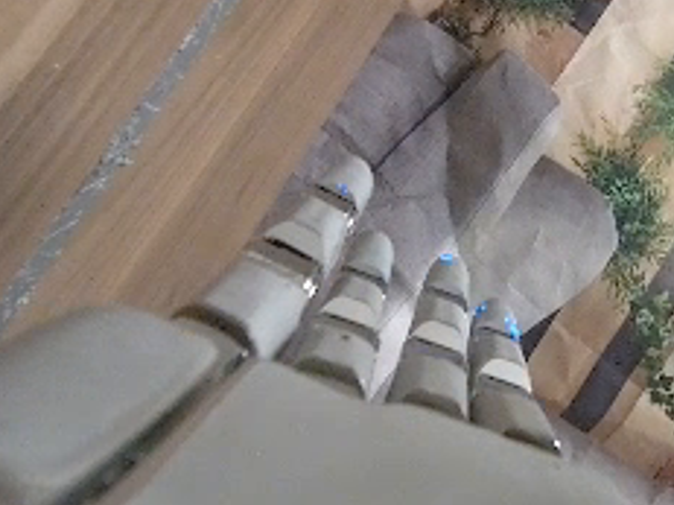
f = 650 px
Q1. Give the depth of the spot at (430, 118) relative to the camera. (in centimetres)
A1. 56.4cm

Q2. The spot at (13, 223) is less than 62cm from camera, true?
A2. Yes

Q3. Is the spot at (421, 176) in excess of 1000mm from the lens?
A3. No

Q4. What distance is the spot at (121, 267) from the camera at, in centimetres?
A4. 35.8cm

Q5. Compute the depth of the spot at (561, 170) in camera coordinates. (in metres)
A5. 0.524m

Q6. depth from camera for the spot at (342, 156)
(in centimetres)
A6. 55.7cm

